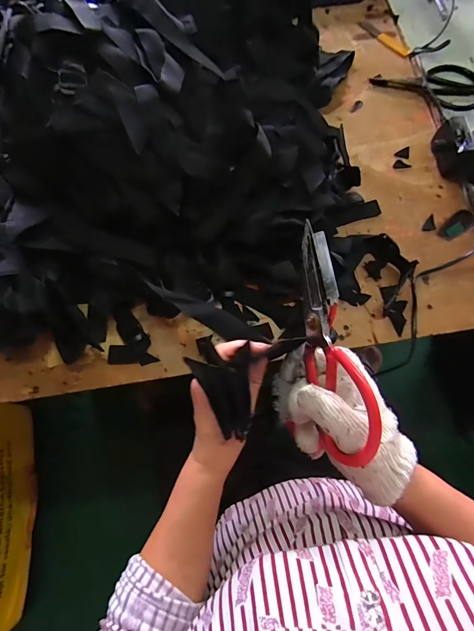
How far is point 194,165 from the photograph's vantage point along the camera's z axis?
1.389 feet

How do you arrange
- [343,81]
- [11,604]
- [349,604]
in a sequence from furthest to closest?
[11,604] → [343,81] → [349,604]

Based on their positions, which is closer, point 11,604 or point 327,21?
point 327,21

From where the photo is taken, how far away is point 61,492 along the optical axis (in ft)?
3.52

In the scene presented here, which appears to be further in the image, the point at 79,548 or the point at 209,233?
the point at 79,548

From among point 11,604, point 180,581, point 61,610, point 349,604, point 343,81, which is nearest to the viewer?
point 349,604

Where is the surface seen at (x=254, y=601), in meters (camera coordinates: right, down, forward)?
(0.012, 0.194, 0.225)

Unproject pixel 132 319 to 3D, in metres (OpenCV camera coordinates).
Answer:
(-0.146, 0.007, 0.477)

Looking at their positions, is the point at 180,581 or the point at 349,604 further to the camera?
the point at 180,581

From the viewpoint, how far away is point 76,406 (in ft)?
3.69

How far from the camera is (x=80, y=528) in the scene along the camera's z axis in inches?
41.73

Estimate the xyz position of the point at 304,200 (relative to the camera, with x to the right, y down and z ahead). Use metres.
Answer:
(0.085, -0.146, 0.459)

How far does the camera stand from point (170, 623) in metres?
0.29

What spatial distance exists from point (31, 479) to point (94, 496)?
22.2cm

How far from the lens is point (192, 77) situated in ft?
1.41

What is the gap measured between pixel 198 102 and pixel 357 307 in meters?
0.34

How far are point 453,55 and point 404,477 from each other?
0.69 metres

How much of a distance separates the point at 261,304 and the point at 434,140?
37.5 centimetres

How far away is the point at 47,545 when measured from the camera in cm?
101.7

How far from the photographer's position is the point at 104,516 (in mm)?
1092

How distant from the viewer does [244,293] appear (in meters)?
0.50

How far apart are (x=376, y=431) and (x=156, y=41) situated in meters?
0.47

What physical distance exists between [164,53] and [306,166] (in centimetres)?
21.1
